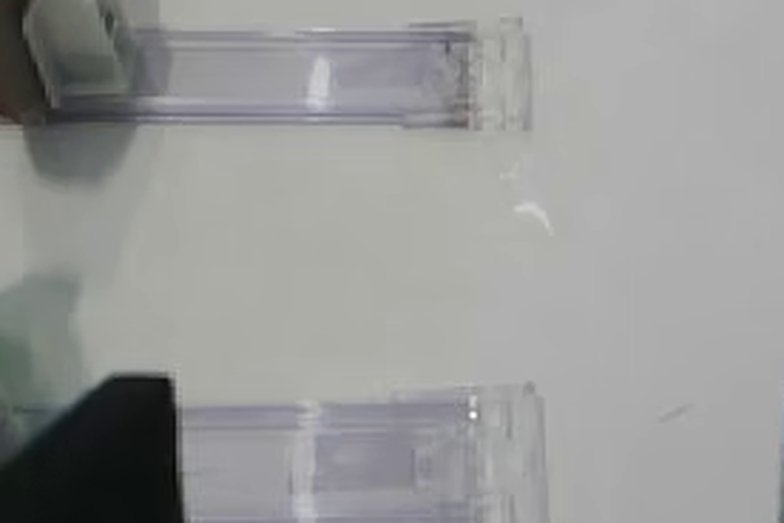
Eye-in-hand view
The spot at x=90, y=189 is 0.0 cm above the tabletop.
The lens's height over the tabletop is 31.8 cm.
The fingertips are 20.4 cm off the tabletop.
